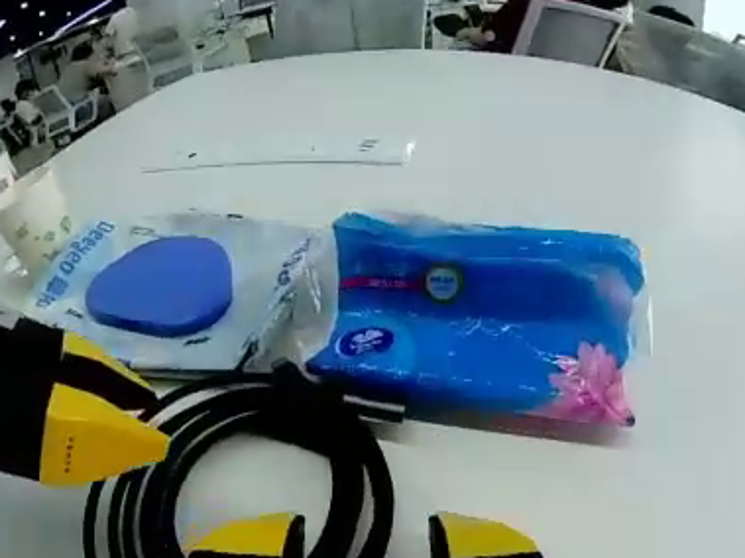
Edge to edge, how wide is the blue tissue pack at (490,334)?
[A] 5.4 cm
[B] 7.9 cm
B
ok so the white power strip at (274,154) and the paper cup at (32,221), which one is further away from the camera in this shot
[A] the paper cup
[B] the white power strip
B
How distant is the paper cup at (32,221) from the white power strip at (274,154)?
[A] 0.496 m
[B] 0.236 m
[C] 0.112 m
B
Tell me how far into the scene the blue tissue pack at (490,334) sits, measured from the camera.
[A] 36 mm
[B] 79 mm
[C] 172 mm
C
